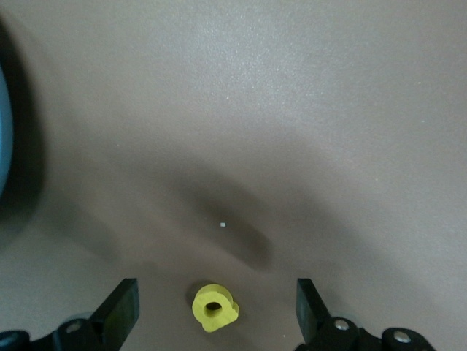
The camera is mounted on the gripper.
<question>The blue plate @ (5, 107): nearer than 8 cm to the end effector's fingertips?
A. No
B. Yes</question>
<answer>A</answer>
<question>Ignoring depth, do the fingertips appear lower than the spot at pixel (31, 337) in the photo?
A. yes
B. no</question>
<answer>B</answer>
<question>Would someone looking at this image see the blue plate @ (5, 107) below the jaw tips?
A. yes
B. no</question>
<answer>B</answer>
